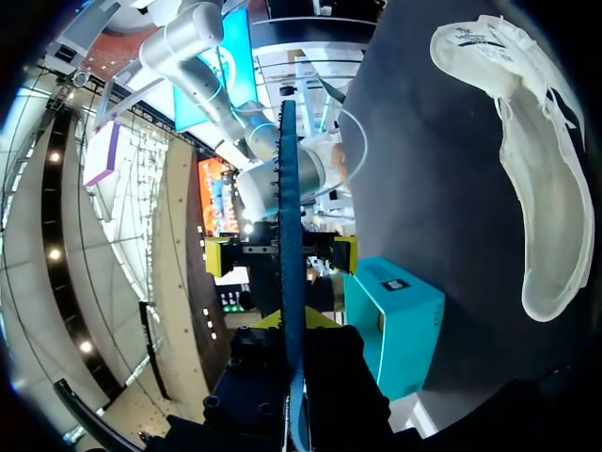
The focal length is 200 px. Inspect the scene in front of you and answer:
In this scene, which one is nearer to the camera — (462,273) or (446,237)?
(462,273)

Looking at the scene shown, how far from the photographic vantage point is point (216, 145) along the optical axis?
493.6 centimetres

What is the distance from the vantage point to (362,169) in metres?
0.700

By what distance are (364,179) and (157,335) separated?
5946 mm

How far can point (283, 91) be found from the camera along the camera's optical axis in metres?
2.969

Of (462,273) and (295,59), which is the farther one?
(295,59)

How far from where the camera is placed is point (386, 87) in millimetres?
369

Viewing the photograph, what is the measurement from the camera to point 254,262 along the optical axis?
0.676 ft

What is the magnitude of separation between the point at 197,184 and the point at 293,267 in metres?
7.065

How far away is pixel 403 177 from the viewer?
0.425 meters

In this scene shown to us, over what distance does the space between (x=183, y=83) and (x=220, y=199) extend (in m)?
6.314

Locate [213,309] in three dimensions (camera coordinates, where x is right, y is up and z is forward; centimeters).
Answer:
(-298.9, -273.1, 608.4)

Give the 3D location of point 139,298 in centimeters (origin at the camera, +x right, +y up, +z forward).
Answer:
(-406.3, -174.0, 364.2)

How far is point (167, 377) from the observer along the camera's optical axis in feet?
11.521

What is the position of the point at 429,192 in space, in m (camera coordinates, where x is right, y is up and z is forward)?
(0.259, 0.076, 0.329)

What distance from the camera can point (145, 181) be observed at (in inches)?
154.89

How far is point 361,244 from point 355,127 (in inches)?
19.71

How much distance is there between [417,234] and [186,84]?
0.645 m

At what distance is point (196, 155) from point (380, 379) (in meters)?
7.179

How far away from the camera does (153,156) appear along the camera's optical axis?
406.0cm

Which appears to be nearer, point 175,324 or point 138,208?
point 138,208

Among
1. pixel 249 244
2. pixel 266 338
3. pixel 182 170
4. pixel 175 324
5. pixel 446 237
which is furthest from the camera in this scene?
pixel 182 170

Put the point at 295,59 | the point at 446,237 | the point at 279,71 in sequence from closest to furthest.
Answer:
the point at 446,237 → the point at 295,59 → the point at 279,71
